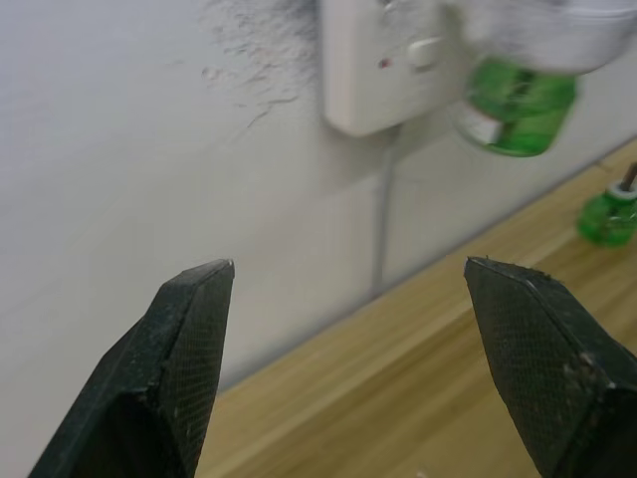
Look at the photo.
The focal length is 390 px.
Of the two, the spot at pixel (290, 336) and the spot at pixel (611, 356), the farther is the spot at pixel (290, 336).
From where the picture was taken, the spot at pixel (339, 362) is about 31.2 cm away.
The distance from the camera to the spot at pixel (105, 132) comes out to 15.8 cm.
The spot at pixel (282, 79) appears at a camera distance of 18.6 cm.
The spot at pixel (510, 383) sits 8.0 cm from the camera.
The actual distance between the spot at pixel (541, 264) and the spot at pixel (510, 383) is close to 30.5 cm.
